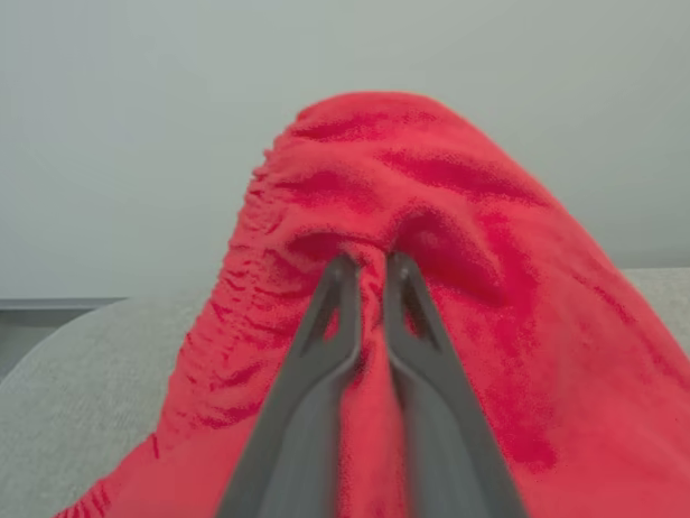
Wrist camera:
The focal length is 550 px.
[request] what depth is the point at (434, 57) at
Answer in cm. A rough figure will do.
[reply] 41 centimeters
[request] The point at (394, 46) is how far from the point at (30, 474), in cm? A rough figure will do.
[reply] 34 centimeters
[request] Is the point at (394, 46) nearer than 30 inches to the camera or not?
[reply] yep
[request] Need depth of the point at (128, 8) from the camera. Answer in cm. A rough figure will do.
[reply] 40 centimeters
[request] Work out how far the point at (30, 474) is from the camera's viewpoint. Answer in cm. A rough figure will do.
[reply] 24 centimeters
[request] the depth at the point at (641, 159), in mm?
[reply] 461 millimeters
